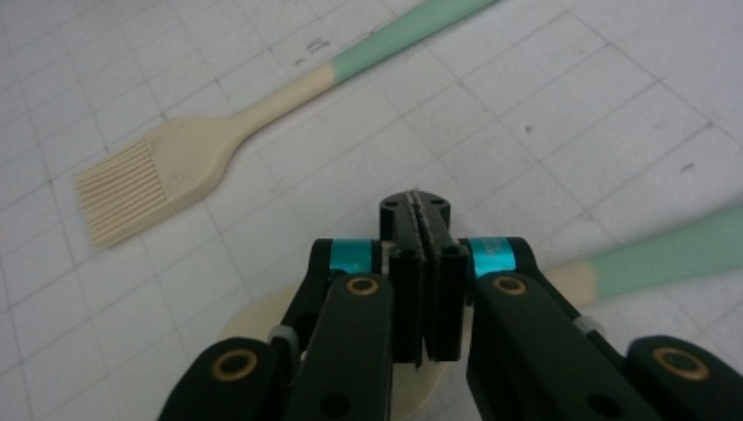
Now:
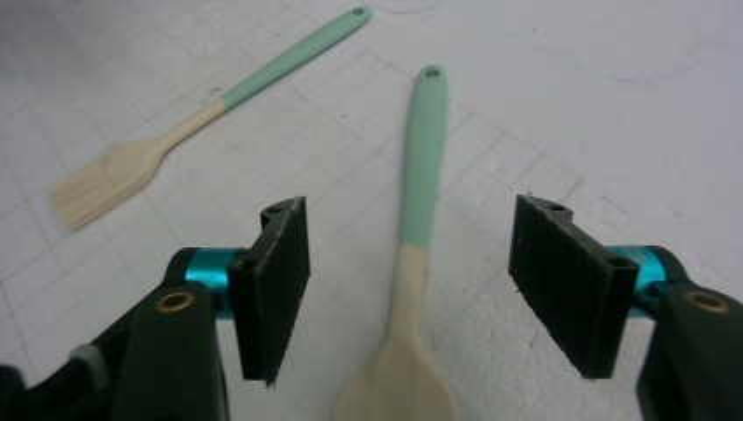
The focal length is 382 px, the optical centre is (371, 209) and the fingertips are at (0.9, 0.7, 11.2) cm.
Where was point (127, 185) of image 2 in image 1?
[183, 193]
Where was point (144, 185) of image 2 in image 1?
[207, 192]
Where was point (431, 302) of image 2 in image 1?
out of view
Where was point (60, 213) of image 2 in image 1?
[89, 219]
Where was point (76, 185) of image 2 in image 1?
[112, 177]
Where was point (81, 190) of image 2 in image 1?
[119, 188]
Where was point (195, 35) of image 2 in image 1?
out of view
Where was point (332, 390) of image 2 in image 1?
out of view
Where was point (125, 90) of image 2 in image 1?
[187, 22]
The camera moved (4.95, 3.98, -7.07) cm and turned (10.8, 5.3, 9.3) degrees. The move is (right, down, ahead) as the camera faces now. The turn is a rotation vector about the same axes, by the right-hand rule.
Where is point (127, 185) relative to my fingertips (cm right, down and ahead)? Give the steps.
In image 1: (183, 193)
Lens distortion: small
Corrected for the turn = (183, 193) rotated by (-10.8, -5.3, -9.3) degrees = (139, 302)
Disparity in y = 302 - 185 = 117 px
Pixels from centre = 302 - 209 = 93 px
Depth = (focal length * move down - pixels from centre * move ahead) / disparity = (382 * 3.98 - 93 * (-7.07)) / 117 = (1520.36 - (-657.51)) / 117 = 2177.87 / 117 = 18.6 cm
Right of the camera = (x - centre x) * depth / focal length = (127 - 371) * 18.6 / 382 = -11.9 cm
Down from the camera = (y - centre y) * depth / focal length = (185 - 209) * 18.6 / 382 = -1.2 cm
Offset = (right, down, depth) - fingertips = (-11.9, -1.2, 18.6) - (0.9, 0.7, 11.2) = (-12.8, -1.9, 7.4) cm
Would the fingertips close on that exact spot? no
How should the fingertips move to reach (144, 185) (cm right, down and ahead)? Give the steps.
In image 1: (207, 192)
Lens distortion: small
Corrected for the turn = (207, 192) rotated by (-10.8, -5.3, -9.3) degrees = (166, 297)
Disparity in y = 297 - 185 = 112 px
Pixels from centre = 297 - 209 = 88 px
Depth = (focal length * move down - pixels from centre * move ahead) / disparity = (382 * 3.98 - 88 * (-7.07)) / 112 = (1520.36 - (-622.16)) / 112 = 2142.52 / 112 = 19.1 cm
Right of the camera = (x - centre x) * depth / focal length = (144 - 371) * 19.1 / 382 = -11.4 cm
Down from the camera = (y - centre y) * depth / focal length = (185 - 209) * 19.1 / 382 = -1.2 cm
Offset = (right, down, depth) - fingertips = (-11.4, -1.2, 19.1) - (0.9, 0.7, 11.2) = (-12.3, -1.9, 7.9) cm
Would the fingertips close on that exact spot? no
